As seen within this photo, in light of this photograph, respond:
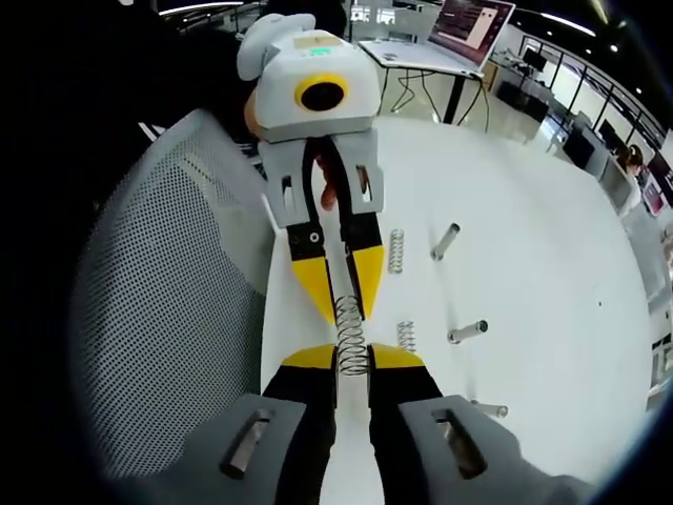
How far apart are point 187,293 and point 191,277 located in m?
0.02

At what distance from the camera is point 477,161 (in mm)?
373

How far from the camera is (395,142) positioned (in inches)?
15.21

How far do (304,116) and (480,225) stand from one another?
28.7 centimetres

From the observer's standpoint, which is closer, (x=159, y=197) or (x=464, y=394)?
(x=159, y=197)

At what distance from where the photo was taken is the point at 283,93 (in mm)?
89

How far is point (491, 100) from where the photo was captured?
108.97 inches

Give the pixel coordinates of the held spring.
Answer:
(352, 334)

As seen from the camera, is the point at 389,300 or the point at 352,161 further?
the point at 389,300

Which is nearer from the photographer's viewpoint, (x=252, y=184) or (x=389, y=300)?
(x=389, y=300)

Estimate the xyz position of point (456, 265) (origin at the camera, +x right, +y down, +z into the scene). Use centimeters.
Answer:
(13.8, 2.1, 25.2)

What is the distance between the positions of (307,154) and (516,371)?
0.32m

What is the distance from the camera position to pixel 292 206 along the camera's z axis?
0.443 ft

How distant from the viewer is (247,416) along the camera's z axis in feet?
0.15

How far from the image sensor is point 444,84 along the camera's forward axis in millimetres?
2201

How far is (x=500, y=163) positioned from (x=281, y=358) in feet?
1.75

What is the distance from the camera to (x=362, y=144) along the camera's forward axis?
140 mm

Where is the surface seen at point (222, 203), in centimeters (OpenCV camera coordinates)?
(-13.9, -5.1, 22.2)
